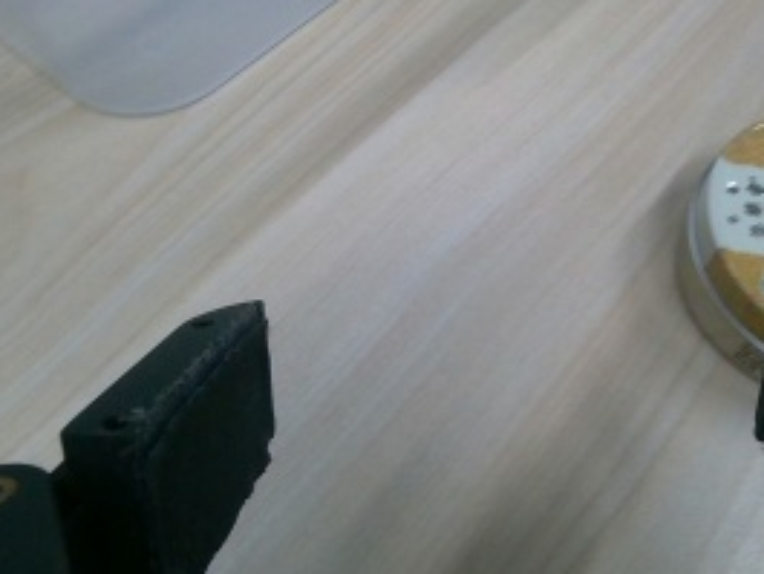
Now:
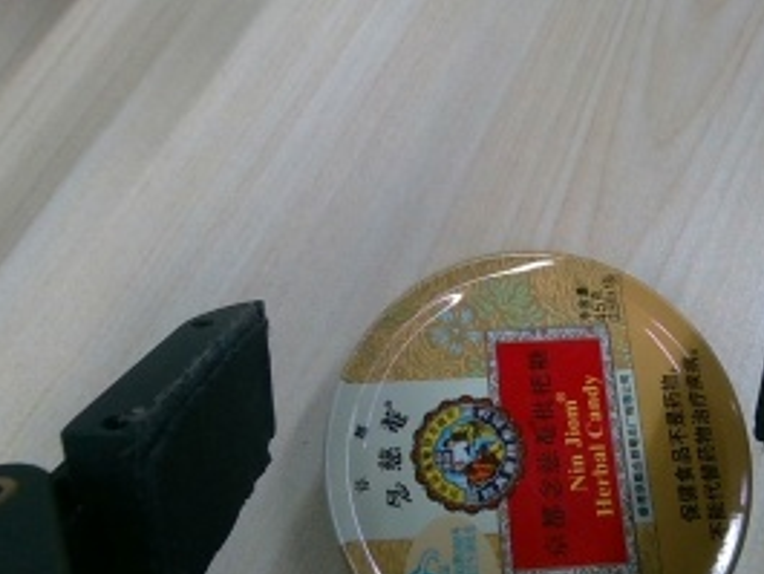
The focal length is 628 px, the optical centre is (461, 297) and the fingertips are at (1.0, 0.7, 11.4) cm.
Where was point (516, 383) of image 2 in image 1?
out of view
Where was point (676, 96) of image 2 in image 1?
out of view
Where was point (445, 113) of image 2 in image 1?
[757, 53]
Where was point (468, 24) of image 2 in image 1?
out of view
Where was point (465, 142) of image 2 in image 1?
out of view
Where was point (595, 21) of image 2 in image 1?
out of view
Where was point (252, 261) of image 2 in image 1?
[609, 113]
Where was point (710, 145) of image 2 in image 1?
out of view
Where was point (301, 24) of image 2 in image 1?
out of view
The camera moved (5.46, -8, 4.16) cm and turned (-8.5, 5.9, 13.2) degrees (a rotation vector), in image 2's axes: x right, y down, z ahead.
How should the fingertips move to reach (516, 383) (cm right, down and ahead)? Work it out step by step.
Same point in image 1: out of view, so can't triangulate
Depth ≈ 10.5 cm
Right of the camera = (x − centre x) × depth / focal length = (516 − 461) × 10.5 / 628 = 0.9 cm
Down from the camera = (y − centre y) × depth / focal length = (383 − 297) × 10.5 / 628 = 1.4 cm
Offset = (right, down, depth) − fingertips = (0.9, 1.4, 10.5) − (1.0, 0.7, 11.4) = (-0.1, 0.7, -0.9) cm
Would the fingertips close on that exact spot? yes
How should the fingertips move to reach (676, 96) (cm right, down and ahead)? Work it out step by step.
Same point in image 1: out of view, so can't triangulate
Depth ≈ 15.3 cm
Right of the camera = (x − centre x) × depth / focal length = (676 − 461) × 15.3 / 628 = 5.2 cm
Down from the camera = (y − centre y) × depth / focal length = (96 − 297) × 15.3 / 628 = -4.9 cm
Offset = (right, down, depth) − fingertips = (5.2, -4.9, 15.3) − (1.0, 0.7, 11.4) = (4.2, -5.6, 3.9) cm
Would the fingertips close on that exact spot? no
